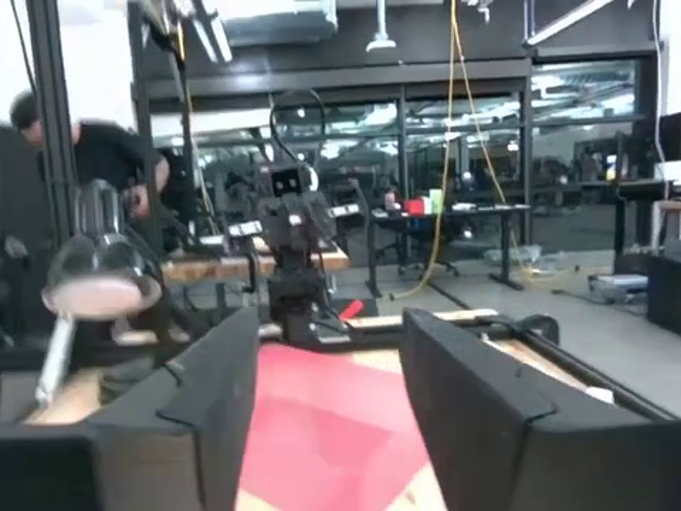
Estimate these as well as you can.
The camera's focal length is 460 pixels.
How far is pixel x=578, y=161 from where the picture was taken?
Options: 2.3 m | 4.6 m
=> 4.6 m
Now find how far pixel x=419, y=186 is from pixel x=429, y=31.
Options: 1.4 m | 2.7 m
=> 1.4 m
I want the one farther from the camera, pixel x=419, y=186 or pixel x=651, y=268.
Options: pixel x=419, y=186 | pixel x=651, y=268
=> pixel x=419, y=186
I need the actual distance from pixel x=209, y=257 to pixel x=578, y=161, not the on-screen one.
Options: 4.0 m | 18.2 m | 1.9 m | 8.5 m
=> 4.0 m
